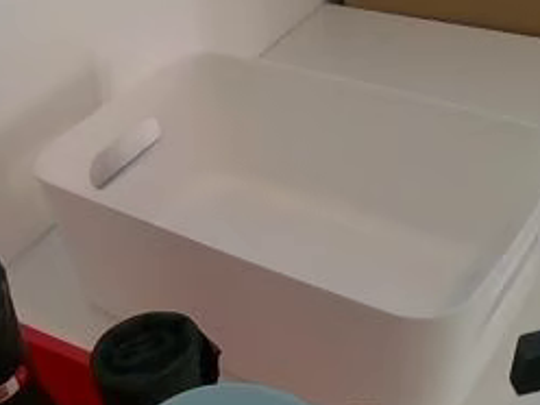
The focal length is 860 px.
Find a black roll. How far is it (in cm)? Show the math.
Location: (153, 358)
Endpoints: (98, 391), (201, 333)
Span in pixels = sqrt((201 - 98)^2 + (391 - 333)^2) = 118 px
Real span ≈ 4.7 cm
Depth = focal length * real span / span in pixels = 860 * 4.7 / 118 = 34.3 cm
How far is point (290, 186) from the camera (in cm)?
68.2
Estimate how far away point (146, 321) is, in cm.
36.5
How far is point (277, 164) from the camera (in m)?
0.679
